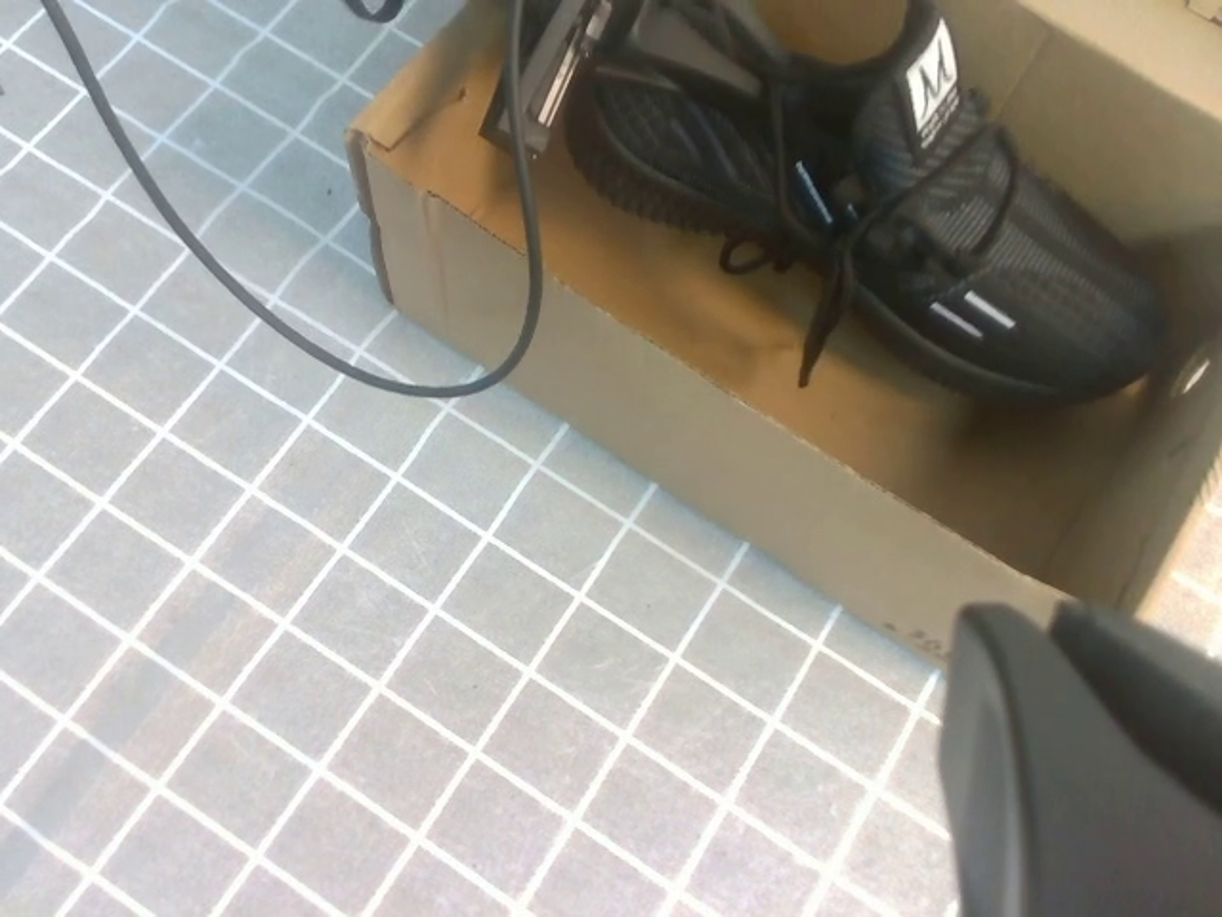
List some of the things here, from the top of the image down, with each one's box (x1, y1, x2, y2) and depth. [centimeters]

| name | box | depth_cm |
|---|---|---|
| cardboard box | [349, 0, 1222, 657] | 52.0 |
| black shoe | [565, 0, 1167, 405] | 42.7 |

